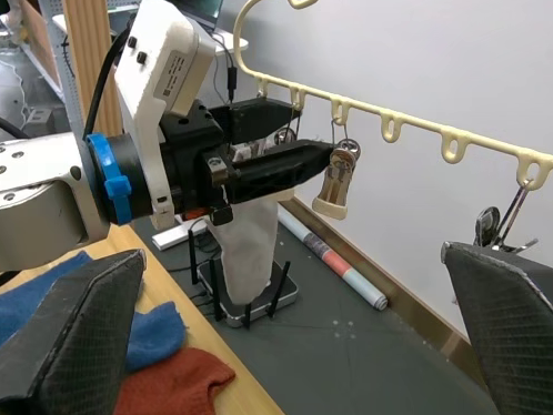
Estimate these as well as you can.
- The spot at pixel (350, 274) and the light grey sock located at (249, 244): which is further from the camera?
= spot at pixel (350, 274)
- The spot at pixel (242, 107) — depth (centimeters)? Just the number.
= 27.0
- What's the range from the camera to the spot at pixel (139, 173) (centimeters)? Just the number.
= 21.5
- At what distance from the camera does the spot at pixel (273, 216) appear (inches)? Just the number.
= 11.0
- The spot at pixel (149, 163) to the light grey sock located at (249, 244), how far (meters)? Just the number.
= 0.098
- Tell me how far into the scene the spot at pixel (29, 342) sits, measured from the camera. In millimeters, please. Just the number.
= 62
